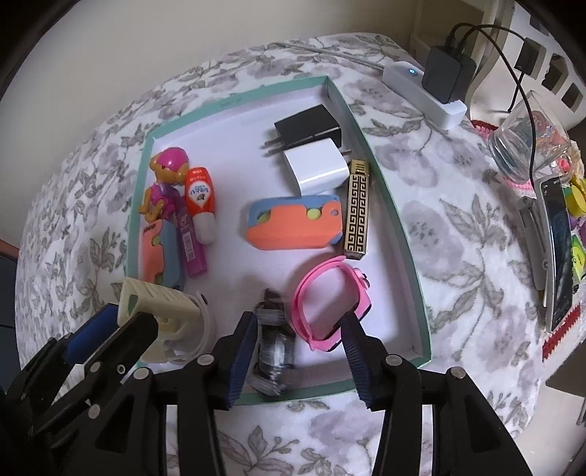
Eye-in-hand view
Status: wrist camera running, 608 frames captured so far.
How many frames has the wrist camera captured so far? The wrist camera has captured 608 frames so far.
What depth does the camera see the pink plastic wristband at (326, 300) at, in inches? Don't use digits. six inches
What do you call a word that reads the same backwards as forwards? A palindrome
Tell me the distance between the camera and the spot at pixel (258, 212). I need it in inches. Don't use digits. seven inches
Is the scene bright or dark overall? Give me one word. Bright
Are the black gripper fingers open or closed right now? Open, with fingers apart
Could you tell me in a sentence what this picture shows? A black robotic gripper reaches over a shallow box of small assorted objects on a table with a floral cloth.
